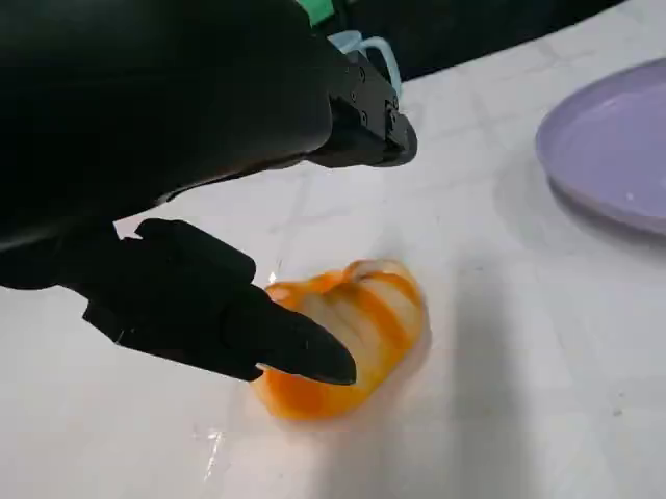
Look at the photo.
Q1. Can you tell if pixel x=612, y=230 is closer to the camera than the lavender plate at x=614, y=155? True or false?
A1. true

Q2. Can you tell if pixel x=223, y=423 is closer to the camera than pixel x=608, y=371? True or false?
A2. false

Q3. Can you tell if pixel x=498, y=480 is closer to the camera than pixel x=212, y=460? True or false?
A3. true

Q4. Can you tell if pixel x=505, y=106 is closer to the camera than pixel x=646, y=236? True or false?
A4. false

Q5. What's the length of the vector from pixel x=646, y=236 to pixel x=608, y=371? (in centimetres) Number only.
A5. 9.1

